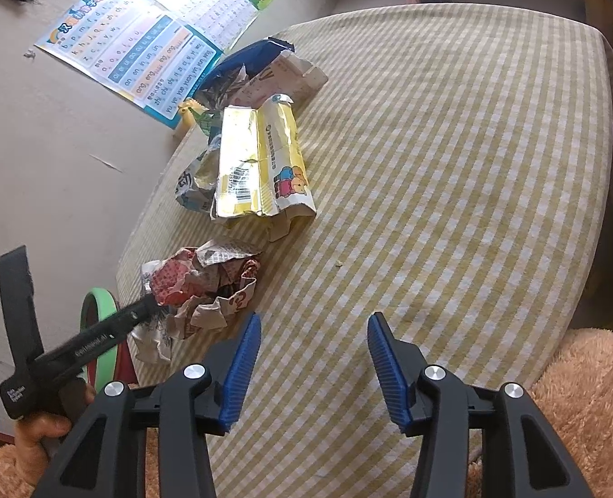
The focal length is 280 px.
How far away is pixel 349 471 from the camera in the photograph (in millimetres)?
108

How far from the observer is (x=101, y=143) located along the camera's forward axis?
1.832 feet

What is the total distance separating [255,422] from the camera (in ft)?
0.498

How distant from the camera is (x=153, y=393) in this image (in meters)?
0.067

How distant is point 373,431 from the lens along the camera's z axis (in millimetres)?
111

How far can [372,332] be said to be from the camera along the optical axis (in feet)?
0.343

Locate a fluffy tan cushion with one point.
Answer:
(607, 403)

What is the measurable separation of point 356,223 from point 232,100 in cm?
19.4

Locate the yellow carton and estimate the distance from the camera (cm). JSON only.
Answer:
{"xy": [262, 168], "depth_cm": 18.9}

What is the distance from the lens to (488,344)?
0.314ft

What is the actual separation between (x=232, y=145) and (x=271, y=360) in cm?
15.3

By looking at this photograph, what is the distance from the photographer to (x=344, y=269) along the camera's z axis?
15.5cm

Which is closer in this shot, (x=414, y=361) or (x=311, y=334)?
(x=414, y=361)

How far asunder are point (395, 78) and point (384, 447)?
0.246m

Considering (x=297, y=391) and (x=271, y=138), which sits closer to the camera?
(x=297, y=391)

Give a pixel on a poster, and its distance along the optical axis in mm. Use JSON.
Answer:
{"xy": [140, 54], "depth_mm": 588}

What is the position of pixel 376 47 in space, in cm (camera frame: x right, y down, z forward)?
(6.6, -19.5, 21.3)

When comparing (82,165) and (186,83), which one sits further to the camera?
(186,83)

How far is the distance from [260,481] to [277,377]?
0.255 ft

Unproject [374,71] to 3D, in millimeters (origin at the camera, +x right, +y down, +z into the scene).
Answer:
(57, -152, 200)
